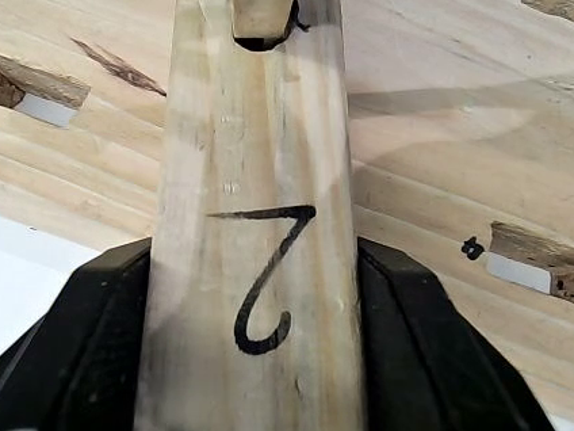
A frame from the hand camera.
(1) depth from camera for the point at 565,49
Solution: Somewhere near 15.0 centimetres.
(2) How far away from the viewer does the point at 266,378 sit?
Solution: The camera is 7.2 centimetres from the point at 266,378.
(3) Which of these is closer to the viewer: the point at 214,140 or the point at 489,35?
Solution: The point at 214,140 is nearer the lens.
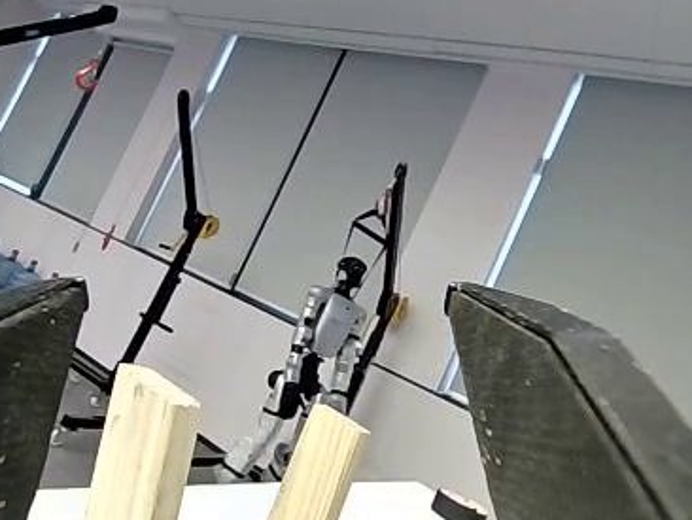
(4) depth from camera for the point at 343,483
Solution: Somewhere near 24.1 centimetres.
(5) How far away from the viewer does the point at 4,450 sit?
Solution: The camera is 7.0 centimetres from the point at 4,450.
